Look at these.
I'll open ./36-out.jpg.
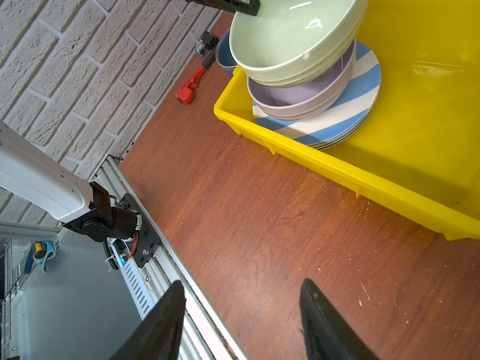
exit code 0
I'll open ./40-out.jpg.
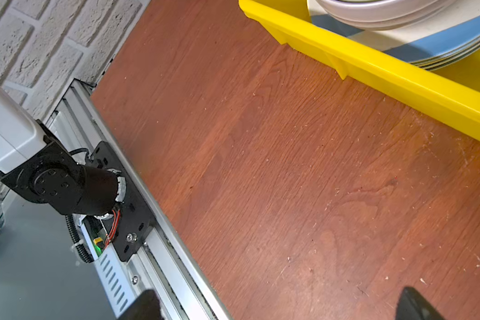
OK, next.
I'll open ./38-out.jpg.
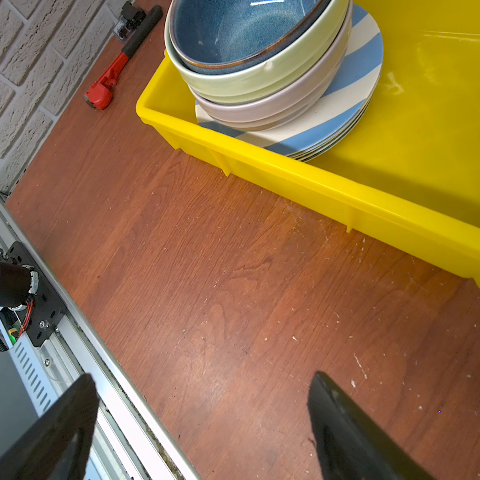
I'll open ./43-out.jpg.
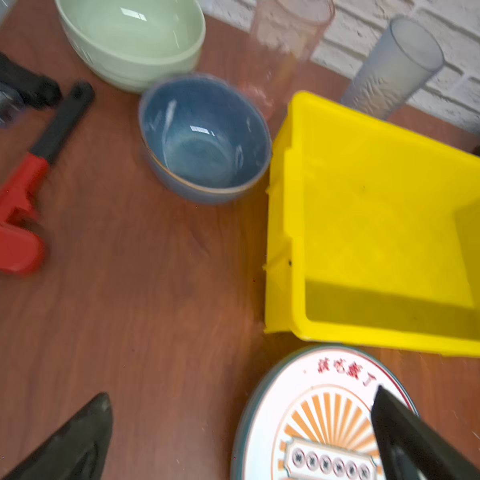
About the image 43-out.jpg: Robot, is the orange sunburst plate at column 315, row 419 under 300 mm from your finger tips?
Yes

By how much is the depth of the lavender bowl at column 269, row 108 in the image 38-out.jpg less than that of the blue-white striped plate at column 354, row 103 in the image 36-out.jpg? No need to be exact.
60 mm

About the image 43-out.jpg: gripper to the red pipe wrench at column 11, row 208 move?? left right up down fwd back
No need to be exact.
Left by 209 mm, up by 9 mm, forward by 177 mm

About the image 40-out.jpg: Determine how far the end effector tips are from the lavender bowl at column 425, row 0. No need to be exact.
210 mm

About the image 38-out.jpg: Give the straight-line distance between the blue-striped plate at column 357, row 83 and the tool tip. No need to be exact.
291 mm

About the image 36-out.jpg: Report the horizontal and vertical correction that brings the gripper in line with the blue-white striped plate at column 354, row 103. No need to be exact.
Right by 168 mm, up by 44 mm

